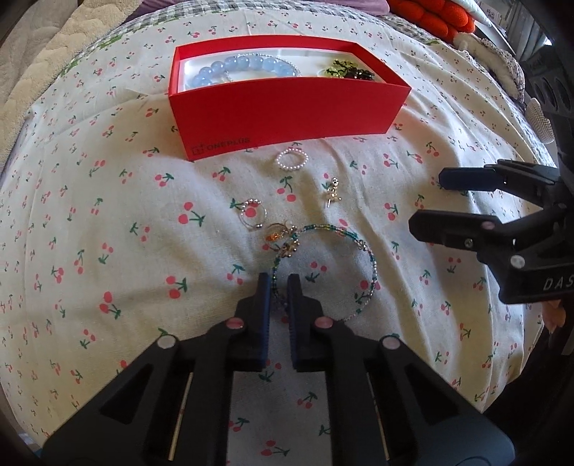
Under 0.2 m from the camera, the small gold charm near (x=331, y=191)? Reply YES or NO.
Answer: YES.
I'm trying to figure out if pixel (x=184, y=217) or pixel (x=387, y=141) is closer to the camera. Which?
Answer: Pixel (x=184, y=217).
How distant is the red box near (x=287, y=111) from the small gold charm near (x=331, y=191)?
Answer: About 0.061 m.
Say the depth of the red box near (x=287, y=111).
Answer: About 0.132 m.
Along the viewing direction, how far away is pixel (x=251, y=182)?
Answer: About 0.140 m.
